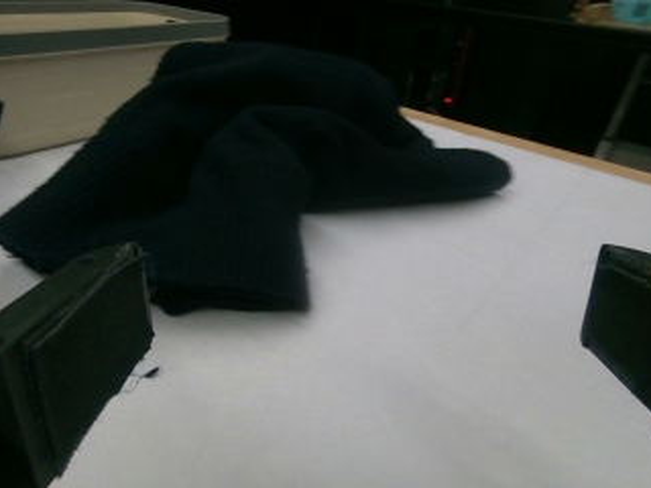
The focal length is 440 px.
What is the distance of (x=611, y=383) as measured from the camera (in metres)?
0.191

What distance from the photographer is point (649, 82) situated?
1.321 metres

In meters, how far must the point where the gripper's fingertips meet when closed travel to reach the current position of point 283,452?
0.081

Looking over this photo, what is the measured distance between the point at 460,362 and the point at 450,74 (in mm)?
1929

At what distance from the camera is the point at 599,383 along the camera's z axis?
0.626ft

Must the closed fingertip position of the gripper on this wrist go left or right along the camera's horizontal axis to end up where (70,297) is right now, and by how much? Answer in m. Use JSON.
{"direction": "left", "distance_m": 0.049}

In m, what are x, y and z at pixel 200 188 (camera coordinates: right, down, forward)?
(-0.065, -0.029, 0.230)

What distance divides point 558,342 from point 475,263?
0.067 m

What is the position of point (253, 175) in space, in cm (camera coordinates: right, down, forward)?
(-3.6, -3.4, 22.3)

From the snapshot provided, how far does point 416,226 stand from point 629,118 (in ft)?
4.850

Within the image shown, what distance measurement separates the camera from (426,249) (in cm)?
27.0

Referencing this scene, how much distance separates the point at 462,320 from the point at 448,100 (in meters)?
1.917

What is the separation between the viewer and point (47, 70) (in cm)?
33.2

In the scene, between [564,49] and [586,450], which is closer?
[586,450]

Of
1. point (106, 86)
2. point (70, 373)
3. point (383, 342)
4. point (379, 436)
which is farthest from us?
point (106, 86)

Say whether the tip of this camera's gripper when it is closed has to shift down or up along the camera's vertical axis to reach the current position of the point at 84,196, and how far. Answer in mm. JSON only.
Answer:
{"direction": "up", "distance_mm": 32}

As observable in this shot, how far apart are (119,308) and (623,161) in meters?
1.732

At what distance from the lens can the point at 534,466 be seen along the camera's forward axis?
6.16 inches

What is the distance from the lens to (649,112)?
1.357 meters

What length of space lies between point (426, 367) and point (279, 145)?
0.136 metres

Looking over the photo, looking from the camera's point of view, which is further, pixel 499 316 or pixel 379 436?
pixel 499 316

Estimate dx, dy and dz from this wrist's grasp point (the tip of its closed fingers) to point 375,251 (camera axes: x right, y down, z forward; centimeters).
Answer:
(2.0, -0.4, 15.3)

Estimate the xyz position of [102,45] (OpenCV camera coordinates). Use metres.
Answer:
(-0.177, -0.158, 0.351)

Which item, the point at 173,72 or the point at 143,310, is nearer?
the point at 143,310

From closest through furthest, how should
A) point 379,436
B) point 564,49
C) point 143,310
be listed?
point 143,310
point 379,436
point 564,49

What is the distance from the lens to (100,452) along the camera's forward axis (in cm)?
14.9

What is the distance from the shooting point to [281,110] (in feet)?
0.844
